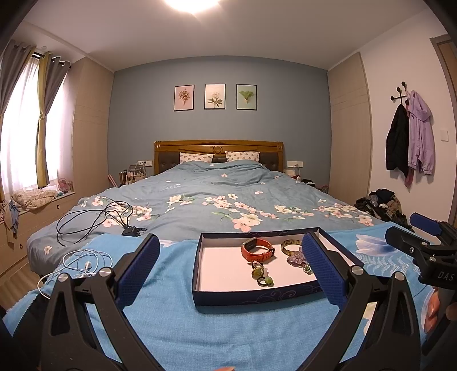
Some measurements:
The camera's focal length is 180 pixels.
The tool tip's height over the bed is 153 millimeters.
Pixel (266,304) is 0 millimeters above the bed.
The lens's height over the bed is 212 millimeters.
